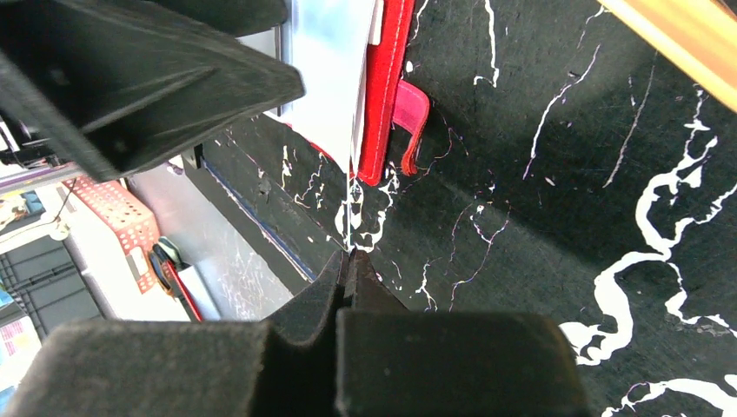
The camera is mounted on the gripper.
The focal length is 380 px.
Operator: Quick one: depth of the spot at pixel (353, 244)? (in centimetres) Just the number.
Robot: 26.7
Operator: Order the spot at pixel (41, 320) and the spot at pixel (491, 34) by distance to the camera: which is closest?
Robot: spot at pixel (491, 34)
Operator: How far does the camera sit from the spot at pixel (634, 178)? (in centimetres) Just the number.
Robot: 12.6
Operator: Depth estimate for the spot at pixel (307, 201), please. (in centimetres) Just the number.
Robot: 28.9
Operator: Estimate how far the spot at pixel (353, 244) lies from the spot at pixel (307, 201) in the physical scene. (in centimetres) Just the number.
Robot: 5.3
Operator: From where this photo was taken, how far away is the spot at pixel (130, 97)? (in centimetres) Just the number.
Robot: 13.1
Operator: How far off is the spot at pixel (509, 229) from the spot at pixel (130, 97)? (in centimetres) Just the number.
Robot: 15.9
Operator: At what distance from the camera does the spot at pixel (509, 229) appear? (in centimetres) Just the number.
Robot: 17.0
